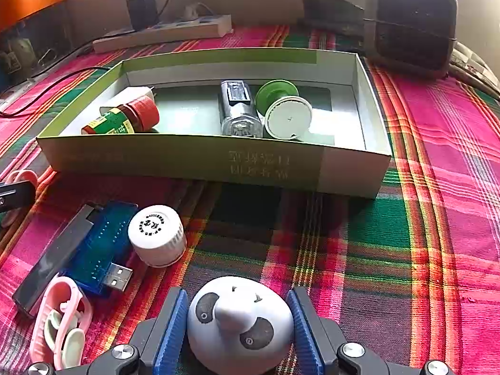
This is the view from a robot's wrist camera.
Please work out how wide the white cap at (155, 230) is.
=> 1.0 inches
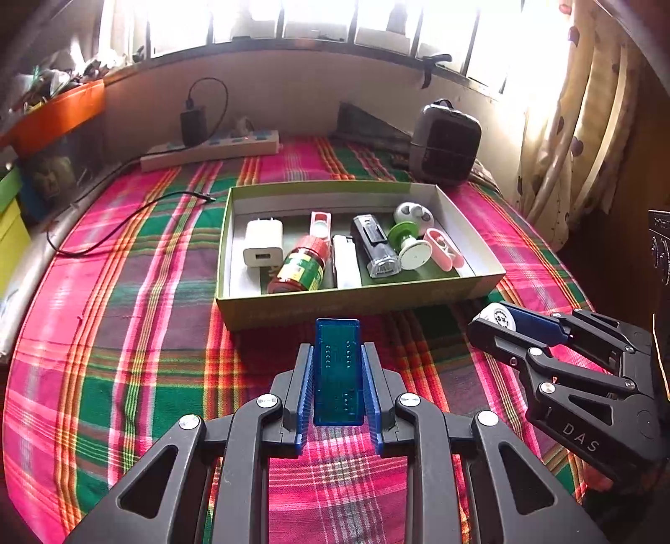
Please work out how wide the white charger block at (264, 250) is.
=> 1.2 inches
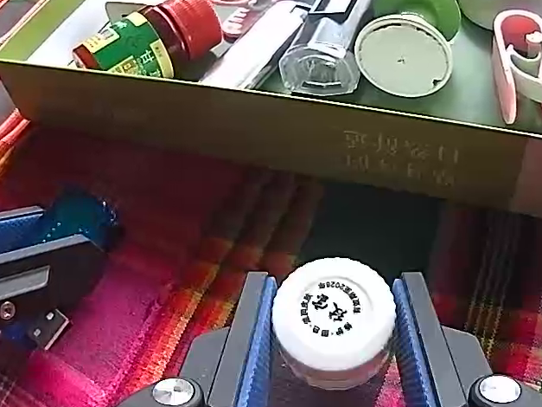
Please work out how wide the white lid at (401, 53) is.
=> 1.3 inches
